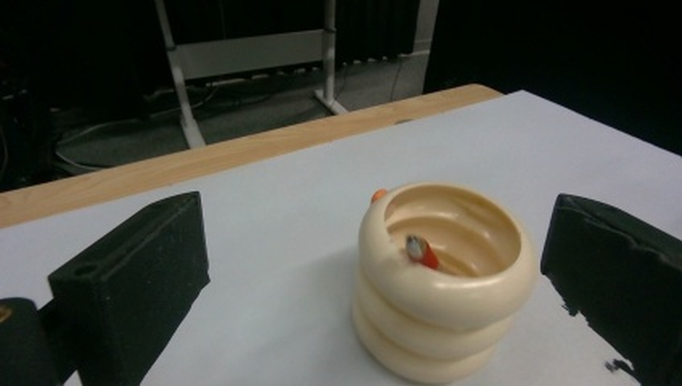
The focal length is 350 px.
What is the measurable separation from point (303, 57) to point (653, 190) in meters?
1.553

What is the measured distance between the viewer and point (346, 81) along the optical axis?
2.145 meters

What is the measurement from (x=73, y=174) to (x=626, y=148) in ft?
5.538

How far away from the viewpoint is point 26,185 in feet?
4.088

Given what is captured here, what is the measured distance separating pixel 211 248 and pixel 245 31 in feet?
5.506

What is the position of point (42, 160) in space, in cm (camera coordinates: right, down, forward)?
(-110.3, -12.4, 127.9)

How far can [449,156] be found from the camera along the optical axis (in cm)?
44.3

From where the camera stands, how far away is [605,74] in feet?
2.692

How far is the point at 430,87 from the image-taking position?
1.561 meters

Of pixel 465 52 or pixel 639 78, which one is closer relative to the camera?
pixel 639 78

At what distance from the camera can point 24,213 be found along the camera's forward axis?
36.1 centimetres

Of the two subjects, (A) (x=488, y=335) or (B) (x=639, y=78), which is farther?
(B) (x=639, y=78)

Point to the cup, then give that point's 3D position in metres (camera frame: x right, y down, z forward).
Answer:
[438, 322], at (0.050, 0.066, 0.178)

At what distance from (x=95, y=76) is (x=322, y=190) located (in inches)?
58.78

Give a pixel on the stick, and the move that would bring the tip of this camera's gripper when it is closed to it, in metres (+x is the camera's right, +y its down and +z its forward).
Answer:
(422, 251), offset (0.032, 0.022, 0.065)

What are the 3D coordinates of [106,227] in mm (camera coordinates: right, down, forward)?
(-218, 32, 323)

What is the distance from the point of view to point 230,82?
200.8 cm

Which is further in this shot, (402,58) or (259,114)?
(402,58)

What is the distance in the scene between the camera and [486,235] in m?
0.233
